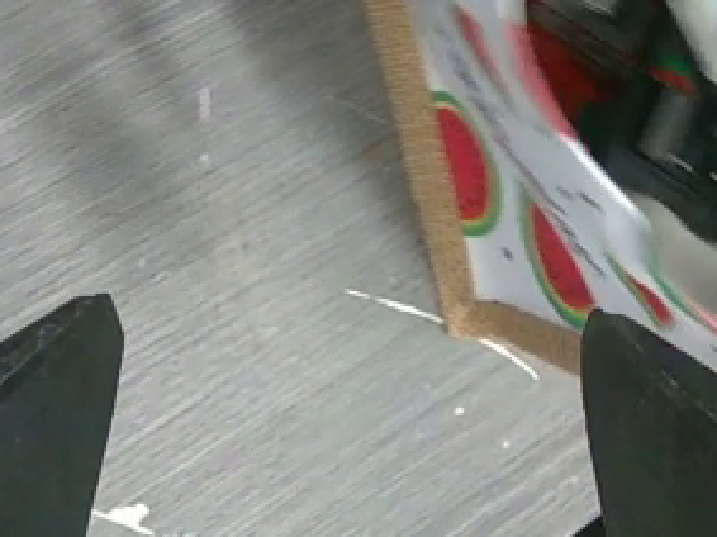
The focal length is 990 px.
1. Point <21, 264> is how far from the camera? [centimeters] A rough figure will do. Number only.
29
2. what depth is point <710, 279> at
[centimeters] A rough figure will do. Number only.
18
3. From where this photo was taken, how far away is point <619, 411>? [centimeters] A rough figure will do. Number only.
13
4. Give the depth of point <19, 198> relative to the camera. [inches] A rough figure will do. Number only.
11
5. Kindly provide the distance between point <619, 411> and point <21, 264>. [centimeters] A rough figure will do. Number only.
20
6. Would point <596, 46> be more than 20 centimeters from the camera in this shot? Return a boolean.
true
